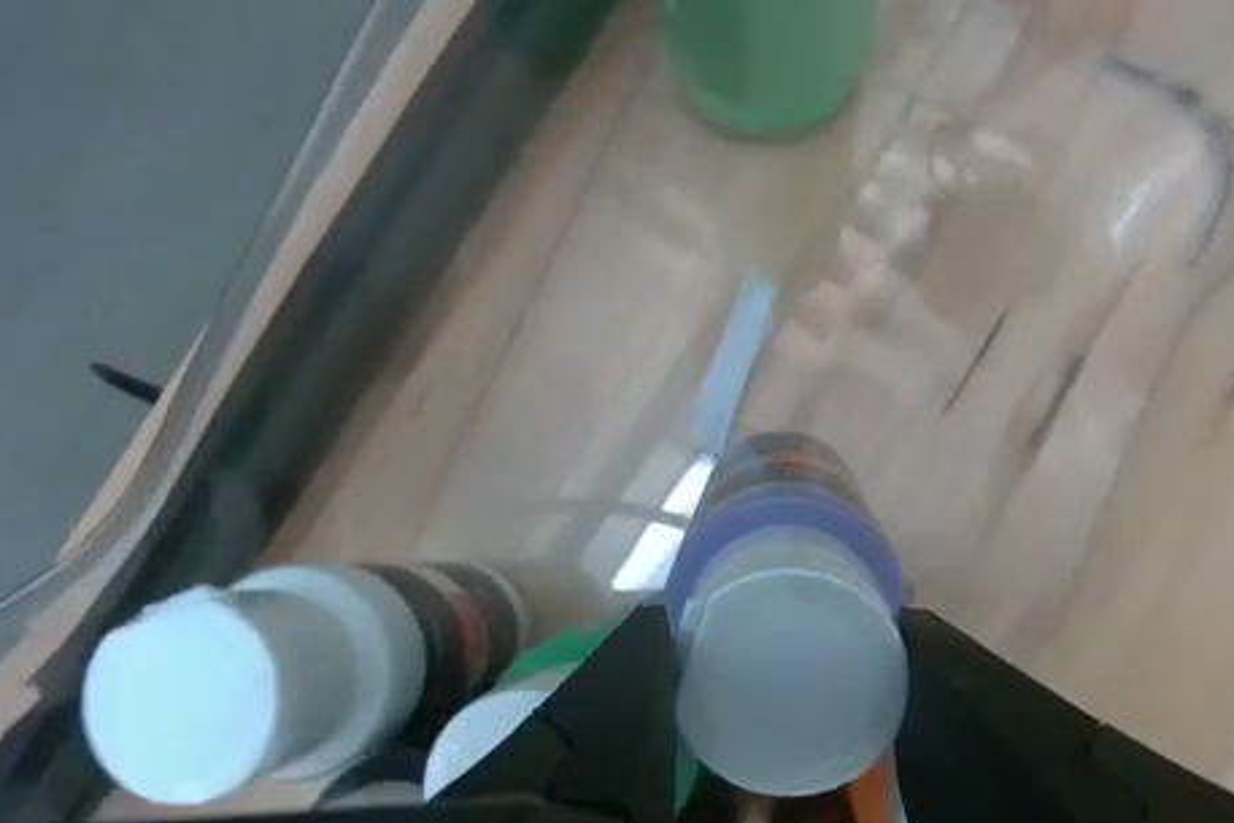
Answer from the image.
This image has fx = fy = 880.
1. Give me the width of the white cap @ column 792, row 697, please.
0.023 m
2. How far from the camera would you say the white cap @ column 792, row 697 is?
0.091 m
